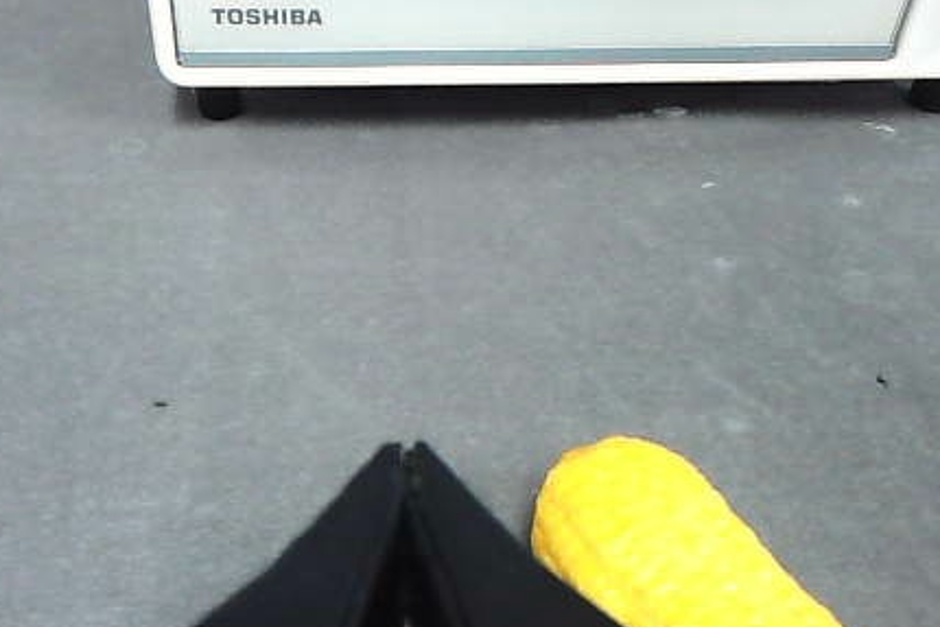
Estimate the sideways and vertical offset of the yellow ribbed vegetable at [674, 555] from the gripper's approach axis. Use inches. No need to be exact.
It's 2 inches right and 2 inches down in the gripper's frame.
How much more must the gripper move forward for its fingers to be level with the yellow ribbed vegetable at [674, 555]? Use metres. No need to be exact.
It's 0.06 metres.
